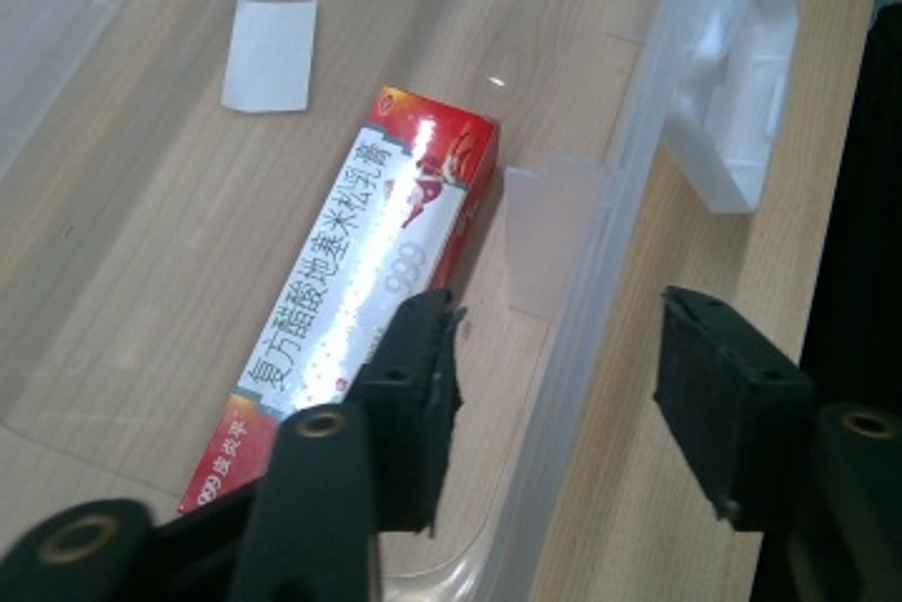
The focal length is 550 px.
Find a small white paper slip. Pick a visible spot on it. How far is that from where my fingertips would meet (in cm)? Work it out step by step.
Where the fingertips would meet: at (547, 337), depth ≈ 11.4 cm
Small white paper slip: at (269, 51), depth ≈ 21.5 cm
Ahead = object depth − fingertip depth = 21.5 − 11.4 = 10.1 cm
Right of the fingertips ≈ -10.2 cm
Down from the fingertips ≈ -10.7 cm
Total distance = √(ahead² + right² + down²) = √(10.1² + (-10.2)² + (-10.7)²) = 17.9 cm
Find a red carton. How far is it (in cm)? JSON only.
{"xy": [382, 249], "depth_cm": 16.6}
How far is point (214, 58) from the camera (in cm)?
21.6
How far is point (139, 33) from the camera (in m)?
0.221
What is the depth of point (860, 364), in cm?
20.5
